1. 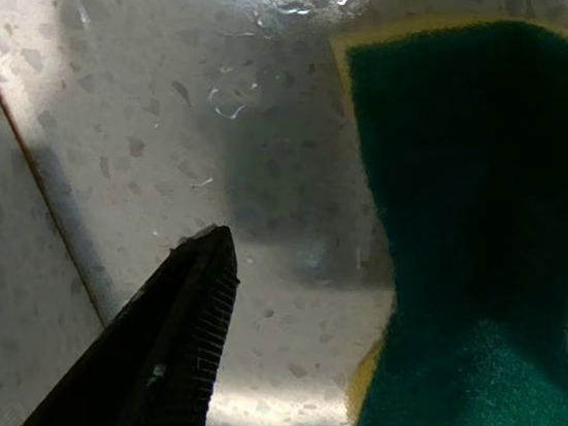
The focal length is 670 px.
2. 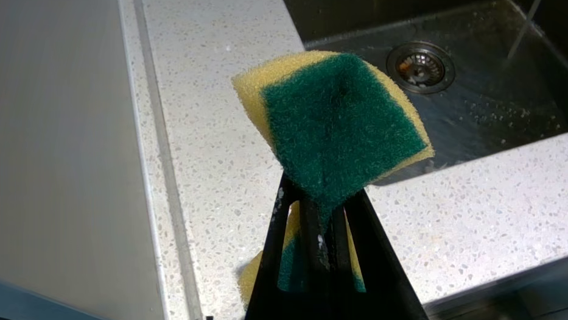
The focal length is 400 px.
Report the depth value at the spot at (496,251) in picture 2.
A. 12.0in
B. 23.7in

A. 12.0in

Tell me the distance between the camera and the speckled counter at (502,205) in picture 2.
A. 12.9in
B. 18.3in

A. 12.9in

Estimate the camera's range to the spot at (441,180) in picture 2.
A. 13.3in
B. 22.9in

A. 13.3in

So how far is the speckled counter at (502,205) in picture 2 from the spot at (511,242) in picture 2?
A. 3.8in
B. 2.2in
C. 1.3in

C. 1.3in

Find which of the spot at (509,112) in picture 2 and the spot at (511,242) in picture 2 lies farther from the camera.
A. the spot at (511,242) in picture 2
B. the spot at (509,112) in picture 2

B. the spot at (509,112) in picture 2

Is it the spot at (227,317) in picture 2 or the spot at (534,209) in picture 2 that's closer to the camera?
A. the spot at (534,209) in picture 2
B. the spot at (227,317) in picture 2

B. the spot at (227,317) in picture 2

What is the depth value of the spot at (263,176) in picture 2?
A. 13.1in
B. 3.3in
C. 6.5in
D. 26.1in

A. 13.1in

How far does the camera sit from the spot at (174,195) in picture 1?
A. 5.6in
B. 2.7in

A. 5.6in

